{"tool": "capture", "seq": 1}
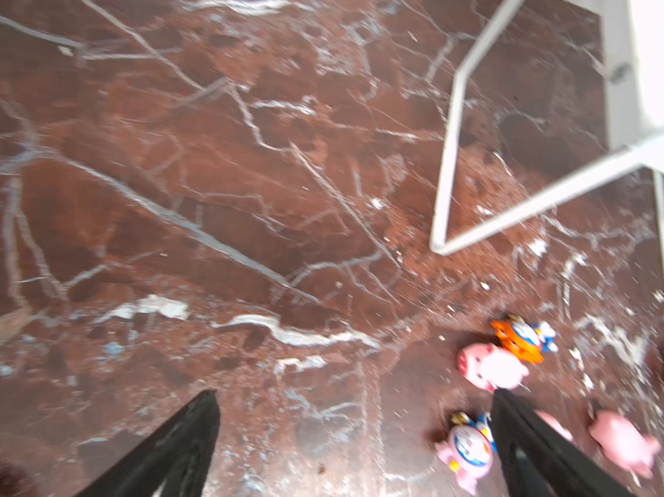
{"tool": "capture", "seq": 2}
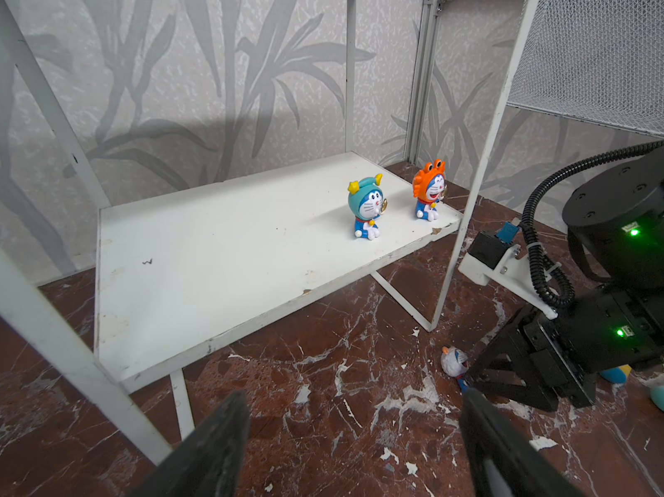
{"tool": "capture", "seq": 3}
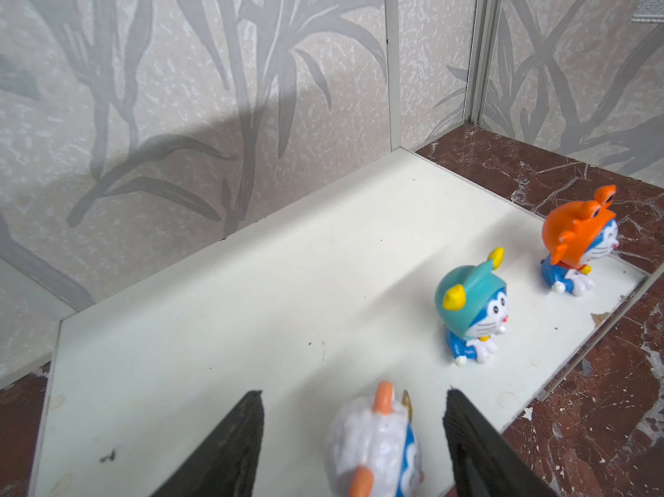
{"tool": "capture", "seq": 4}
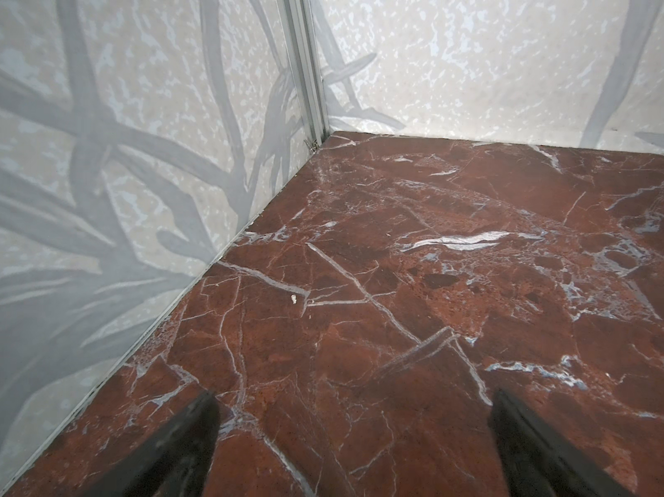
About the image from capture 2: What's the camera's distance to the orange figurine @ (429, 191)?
9.5 inches.
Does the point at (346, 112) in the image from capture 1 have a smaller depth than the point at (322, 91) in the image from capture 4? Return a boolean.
True
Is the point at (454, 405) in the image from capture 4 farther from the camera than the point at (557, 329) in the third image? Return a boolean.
True
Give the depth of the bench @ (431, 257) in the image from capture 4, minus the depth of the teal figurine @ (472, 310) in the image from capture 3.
5.5 inches.
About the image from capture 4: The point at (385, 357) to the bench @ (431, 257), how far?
3.8 inches.
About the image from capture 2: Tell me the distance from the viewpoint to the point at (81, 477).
10.4 inches.
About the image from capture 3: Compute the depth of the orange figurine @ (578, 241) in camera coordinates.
4.5 inches.
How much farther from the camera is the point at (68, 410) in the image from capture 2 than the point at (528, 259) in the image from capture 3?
6.0 inches.
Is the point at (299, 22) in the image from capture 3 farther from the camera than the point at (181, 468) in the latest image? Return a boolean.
True
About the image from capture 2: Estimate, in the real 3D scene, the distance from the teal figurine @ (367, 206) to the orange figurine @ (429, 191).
2.5 inches.
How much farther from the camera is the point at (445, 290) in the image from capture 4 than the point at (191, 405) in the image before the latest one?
2.9 inches.
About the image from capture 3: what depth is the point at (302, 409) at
5.1 inches.
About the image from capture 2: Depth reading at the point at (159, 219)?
10.5 inches.
